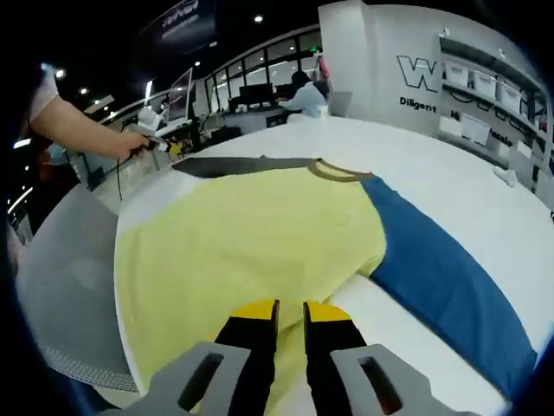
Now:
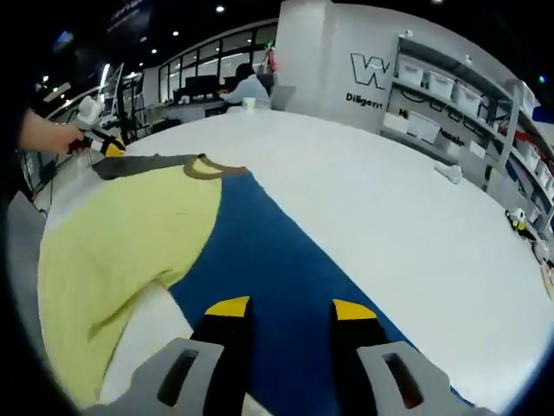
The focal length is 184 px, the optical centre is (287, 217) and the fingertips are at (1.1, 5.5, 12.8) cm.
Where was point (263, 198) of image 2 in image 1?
[401, 200]
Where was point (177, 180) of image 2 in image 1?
[311, 181]
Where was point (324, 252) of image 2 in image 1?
[464, 249]
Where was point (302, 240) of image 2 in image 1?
[449, 238]
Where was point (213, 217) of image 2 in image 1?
[376, 216]
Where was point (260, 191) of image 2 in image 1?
[394, 194]
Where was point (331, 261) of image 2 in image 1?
[471, 257]
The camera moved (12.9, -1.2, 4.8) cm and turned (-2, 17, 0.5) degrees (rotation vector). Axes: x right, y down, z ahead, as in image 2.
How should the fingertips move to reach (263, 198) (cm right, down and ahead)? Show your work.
In image 1: (401, 200)
Lens distortion: too large to triangulate
Depth ≈ 23.2 cm
Right of the camera = (x − centre x) × depth ÷ focal length = (263 − 287) × 23.2 ÷ 184 = -3.0 cm
Down from the camera = (y − centre y) × depth ÷ focal length = (198 − 217) × 23.2 ÷ 184 = -2.4 cm
Offset = (right, down, depth) − fingertips = (-3.0, -2.4, 23.2) − (1.1, 5.5, 12.8) = (-4.1, -7.9, 10.4) cm
Would closing now pinch that exact spot? no
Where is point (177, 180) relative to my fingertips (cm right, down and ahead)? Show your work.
In image 1: (311, 181)
Lens distortion: too large to triangulate
Depth ≈ 25.9 cm
Right of the camera ≈ -18.0 cm
Down from the camera ≈ -6.0 cm
Offset = (right, down, depth) − fingertips = (-18.0, -6.0, 25.9) − (1.1, 5.5, 12.8) = (-19.1, -11.5, 13.1) cm
Would closing now pinch that exact spot? no
